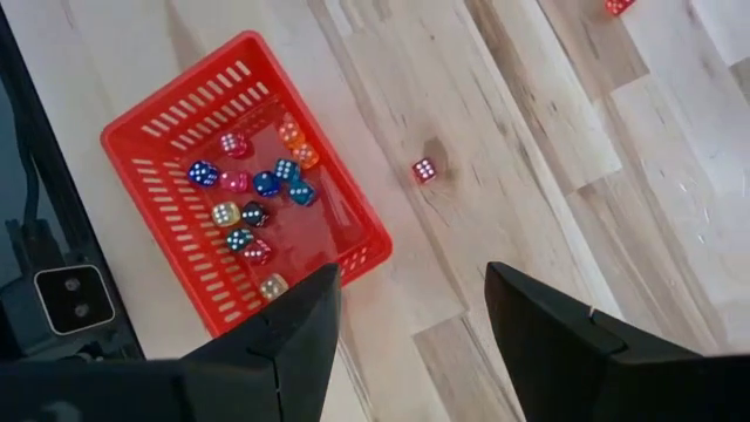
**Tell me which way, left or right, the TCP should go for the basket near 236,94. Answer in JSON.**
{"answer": "left"}

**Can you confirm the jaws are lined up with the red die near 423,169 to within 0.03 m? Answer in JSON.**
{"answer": true}

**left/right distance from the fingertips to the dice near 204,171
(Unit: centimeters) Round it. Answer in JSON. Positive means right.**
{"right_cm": -13}

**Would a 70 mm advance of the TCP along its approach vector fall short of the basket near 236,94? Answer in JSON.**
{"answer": true}

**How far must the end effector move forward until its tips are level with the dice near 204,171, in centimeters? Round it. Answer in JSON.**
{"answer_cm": 16}

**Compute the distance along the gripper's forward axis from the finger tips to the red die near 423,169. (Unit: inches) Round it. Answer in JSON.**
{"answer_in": 6}

